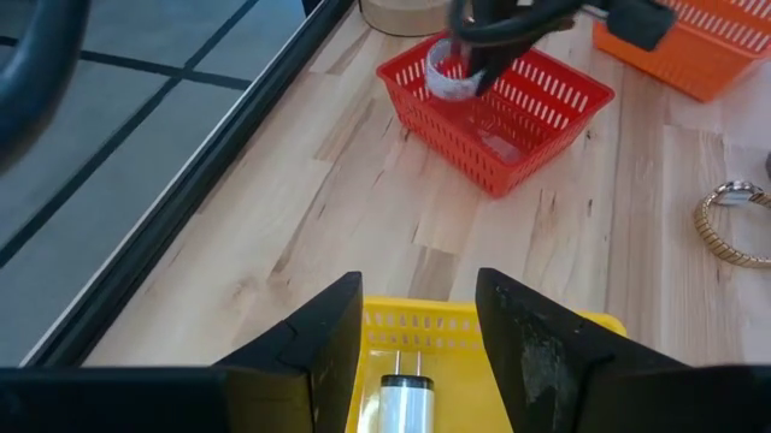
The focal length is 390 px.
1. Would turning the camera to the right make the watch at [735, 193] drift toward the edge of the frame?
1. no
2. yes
1.
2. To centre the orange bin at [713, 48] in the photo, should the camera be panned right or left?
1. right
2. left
1.
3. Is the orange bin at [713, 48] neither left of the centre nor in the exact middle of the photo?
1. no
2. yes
2.
